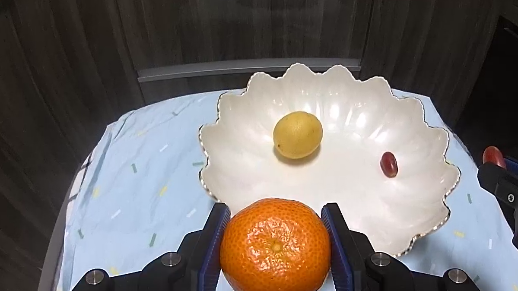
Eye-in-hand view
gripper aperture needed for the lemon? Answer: 0.057 m.
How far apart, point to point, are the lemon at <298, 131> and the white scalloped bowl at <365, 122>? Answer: 0.117 m.
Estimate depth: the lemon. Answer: 0.296 m.
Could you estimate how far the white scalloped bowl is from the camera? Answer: 0.355 m.
